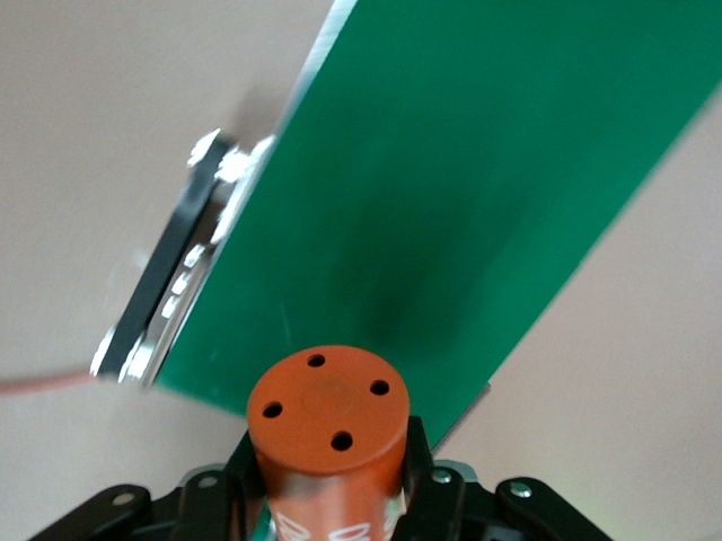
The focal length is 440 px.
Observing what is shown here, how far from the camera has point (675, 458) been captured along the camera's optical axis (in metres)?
0.384

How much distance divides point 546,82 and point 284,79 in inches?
5.01

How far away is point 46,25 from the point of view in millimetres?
204

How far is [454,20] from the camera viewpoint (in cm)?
15.9

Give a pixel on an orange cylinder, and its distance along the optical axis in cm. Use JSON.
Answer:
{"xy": [327, 428], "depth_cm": 11.4}

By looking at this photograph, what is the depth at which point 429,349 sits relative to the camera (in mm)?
217

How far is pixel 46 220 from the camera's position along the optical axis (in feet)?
0.785

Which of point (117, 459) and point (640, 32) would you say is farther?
point (117, 459)

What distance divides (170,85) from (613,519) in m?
0.503

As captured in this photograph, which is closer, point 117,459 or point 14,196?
point 14,196

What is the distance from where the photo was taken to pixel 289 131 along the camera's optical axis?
0.550 feet

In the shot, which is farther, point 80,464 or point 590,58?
point 80,464

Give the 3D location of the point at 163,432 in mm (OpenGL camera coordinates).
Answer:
(-142, -111, -307)

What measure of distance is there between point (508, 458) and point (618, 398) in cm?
10.0

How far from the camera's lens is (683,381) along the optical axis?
346mm

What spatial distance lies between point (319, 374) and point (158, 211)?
0.166 metres

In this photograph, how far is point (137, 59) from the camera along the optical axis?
0.213 m

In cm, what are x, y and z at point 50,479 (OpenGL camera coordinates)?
(-22.6, -14.7, -31.2)
